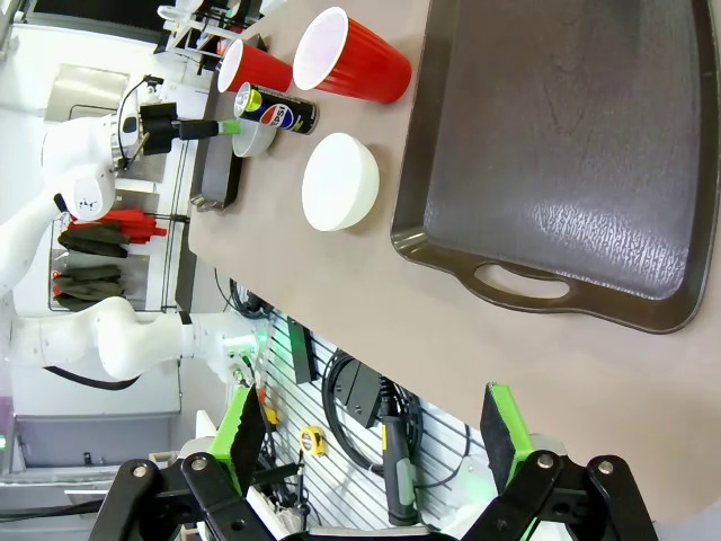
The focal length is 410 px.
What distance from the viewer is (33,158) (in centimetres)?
301.5

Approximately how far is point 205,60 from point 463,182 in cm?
357.6

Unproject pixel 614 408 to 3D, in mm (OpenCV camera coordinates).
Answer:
(180, 93, 249)

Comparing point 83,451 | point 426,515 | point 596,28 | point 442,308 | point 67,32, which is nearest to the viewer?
point 596,28

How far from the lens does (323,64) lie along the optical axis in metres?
0.425

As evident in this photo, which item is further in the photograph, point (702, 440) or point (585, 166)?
point (585, 166)

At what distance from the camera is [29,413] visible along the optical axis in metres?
3.525

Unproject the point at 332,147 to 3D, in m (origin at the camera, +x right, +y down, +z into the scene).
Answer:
(-0.037, -0.150, 0.447)

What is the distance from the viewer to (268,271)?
2.171ft

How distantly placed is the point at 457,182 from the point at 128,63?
436.6cm

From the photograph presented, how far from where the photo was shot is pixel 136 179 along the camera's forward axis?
371.6 cm

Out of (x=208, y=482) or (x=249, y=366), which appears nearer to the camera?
(x=208, y=482)

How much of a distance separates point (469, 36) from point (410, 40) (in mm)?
92

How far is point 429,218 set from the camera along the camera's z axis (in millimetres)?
396

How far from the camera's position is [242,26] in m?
2.489

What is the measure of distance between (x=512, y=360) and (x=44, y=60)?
15.404ft

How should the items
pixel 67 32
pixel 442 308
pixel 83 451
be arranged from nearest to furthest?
pixel 442 308 → pixel 67 32 → pixel 83 451

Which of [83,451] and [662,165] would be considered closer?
[662,165]

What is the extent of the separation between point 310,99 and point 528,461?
61.2 centimetres

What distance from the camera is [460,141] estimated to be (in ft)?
1.205

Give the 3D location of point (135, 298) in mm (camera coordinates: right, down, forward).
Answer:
(-2518, 201, 3996)

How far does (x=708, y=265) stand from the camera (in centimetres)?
18.5

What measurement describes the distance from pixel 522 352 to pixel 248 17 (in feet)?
10.005
